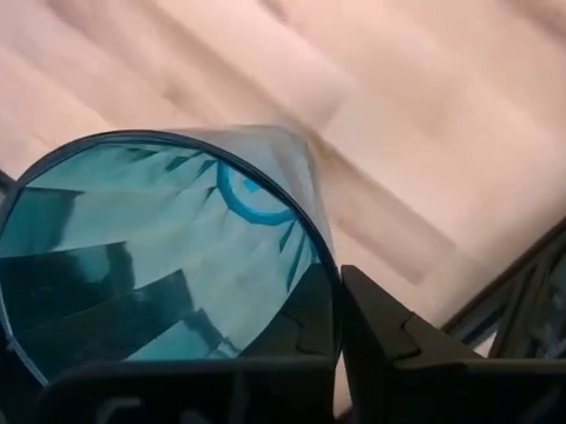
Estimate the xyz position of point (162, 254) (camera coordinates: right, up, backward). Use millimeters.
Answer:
(-49, -18, -159)

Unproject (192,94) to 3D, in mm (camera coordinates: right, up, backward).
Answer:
(-66, 86, -286)

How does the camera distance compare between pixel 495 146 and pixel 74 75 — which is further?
pixel 74 75

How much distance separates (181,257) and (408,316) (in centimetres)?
11.4

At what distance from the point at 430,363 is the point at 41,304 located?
0.119 m

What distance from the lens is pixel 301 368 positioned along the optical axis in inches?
1.41

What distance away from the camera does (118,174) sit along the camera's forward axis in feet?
0.451

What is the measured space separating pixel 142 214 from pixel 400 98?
18.1 centimetres

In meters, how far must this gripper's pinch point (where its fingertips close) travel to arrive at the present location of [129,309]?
0.083

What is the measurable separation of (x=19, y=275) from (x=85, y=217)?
2.6 centimetres

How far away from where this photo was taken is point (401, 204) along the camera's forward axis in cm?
27.1

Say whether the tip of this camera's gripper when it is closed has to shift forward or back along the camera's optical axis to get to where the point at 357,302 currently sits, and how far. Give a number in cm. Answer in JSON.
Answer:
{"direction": "back", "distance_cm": 2.8}

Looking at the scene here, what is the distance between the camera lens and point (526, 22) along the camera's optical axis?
0.218 m

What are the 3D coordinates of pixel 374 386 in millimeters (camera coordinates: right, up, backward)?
(17, -32, -69)

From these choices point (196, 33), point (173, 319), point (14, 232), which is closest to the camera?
point (14, 232)

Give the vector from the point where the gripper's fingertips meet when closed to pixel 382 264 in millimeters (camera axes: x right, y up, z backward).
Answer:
(59, -21, -181)

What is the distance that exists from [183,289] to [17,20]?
28.0cm

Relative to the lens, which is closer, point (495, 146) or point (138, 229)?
point (138, 229)

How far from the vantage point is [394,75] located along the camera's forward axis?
24.6 centimetres

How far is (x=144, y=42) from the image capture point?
282mm

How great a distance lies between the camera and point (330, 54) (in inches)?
9.91

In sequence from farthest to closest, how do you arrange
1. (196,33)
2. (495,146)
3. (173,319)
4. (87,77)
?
1. (87,77)
2. (196,33)
3. (495,146)
4. (173,319)

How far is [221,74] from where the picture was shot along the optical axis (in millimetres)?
275

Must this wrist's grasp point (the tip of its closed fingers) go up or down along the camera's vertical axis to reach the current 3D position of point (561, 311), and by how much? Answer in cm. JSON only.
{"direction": "down", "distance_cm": 3.9}

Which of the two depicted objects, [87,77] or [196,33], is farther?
[87,77]

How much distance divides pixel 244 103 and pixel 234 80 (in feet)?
0.056

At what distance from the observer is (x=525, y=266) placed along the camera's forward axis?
0.808 ft
